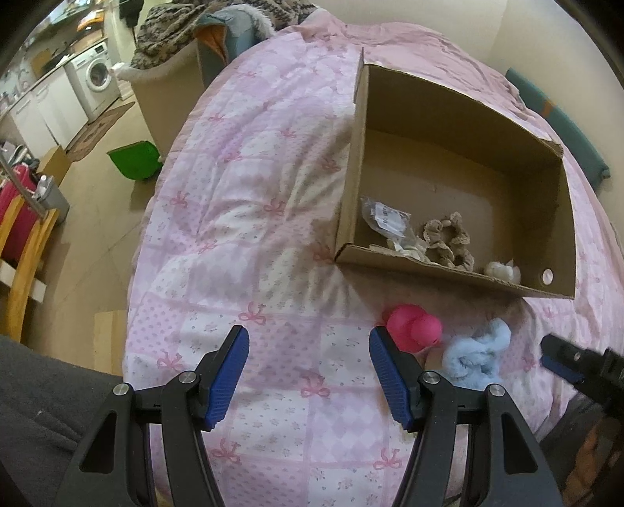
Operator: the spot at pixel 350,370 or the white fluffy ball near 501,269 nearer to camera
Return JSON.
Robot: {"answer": "spot at pixel 350,370"}
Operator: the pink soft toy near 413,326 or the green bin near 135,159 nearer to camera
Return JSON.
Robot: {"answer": "pink soft toy"}
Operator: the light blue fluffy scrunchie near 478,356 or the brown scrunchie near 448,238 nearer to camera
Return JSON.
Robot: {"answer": "light blue fluffy scrunchie"}
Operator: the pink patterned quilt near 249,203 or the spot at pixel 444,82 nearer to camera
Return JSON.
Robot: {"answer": "pink patterned quilt near 249,203"}
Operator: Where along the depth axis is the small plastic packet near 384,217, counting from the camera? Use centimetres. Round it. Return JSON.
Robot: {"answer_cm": 23}
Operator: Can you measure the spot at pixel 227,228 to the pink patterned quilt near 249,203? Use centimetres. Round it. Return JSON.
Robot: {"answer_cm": 4}
